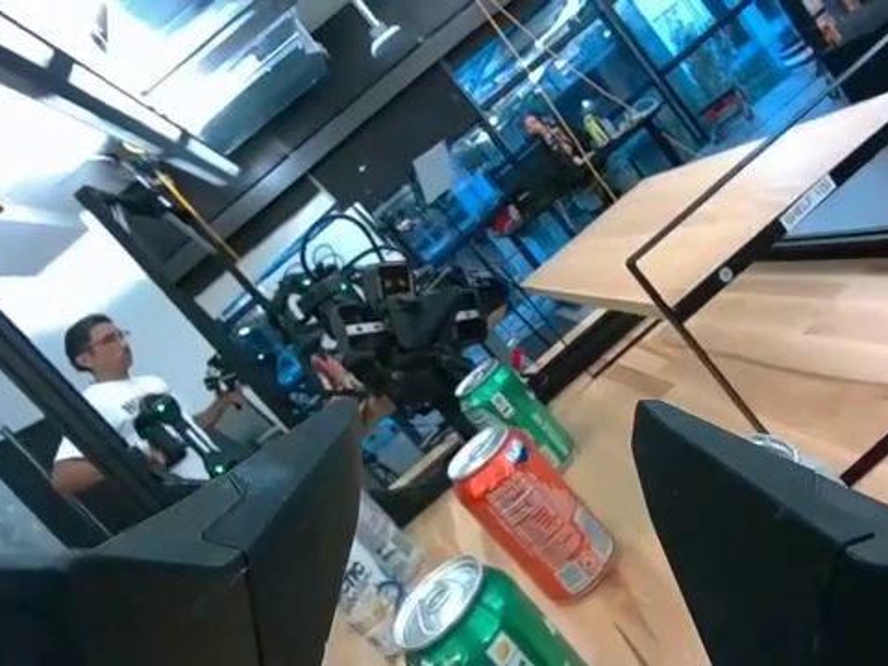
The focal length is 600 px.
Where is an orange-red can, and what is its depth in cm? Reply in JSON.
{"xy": [517, 496], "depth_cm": 39.3}
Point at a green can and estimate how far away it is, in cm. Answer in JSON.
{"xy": [470, 622], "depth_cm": 26.1}
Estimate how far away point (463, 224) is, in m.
4.366
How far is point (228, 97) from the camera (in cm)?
389.7
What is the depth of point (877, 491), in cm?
31.7
